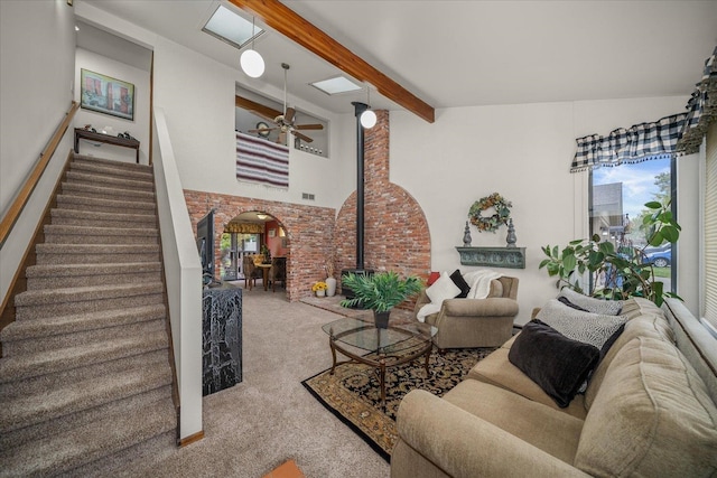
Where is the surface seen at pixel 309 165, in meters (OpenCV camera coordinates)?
(-1.07, -1.63, 6.23)

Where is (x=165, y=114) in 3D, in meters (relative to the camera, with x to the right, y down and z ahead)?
(-3.05, -1.96, 4.45)

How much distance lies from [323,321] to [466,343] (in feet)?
7.01

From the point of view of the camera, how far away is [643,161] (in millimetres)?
3445

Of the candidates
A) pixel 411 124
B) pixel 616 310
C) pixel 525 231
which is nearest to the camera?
pixel 616 310

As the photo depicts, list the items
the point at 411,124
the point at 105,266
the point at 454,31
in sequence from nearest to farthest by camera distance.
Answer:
the point at 105,266
the point at 454,31
the point at 411,124

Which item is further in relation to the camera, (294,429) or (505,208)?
(505,208)

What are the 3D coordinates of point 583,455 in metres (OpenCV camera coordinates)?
(0.66, 0.64, 0.83)

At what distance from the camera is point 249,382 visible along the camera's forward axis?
245 cm

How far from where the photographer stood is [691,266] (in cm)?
304

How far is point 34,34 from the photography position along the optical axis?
233 cm

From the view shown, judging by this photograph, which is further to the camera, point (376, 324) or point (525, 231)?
point (525, 231)

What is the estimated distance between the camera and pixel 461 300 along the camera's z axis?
300 cm

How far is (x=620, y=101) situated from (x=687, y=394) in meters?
4.18

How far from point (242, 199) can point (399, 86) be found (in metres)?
3.32

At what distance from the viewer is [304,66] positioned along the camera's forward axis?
4.82m

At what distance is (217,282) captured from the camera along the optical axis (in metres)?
2.72

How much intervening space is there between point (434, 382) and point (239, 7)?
3830 millimetres

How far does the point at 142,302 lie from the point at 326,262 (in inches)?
170

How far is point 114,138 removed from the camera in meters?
4.80

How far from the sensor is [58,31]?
306 cm

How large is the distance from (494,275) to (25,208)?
464 cm

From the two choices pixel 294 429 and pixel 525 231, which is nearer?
pixel 294 429
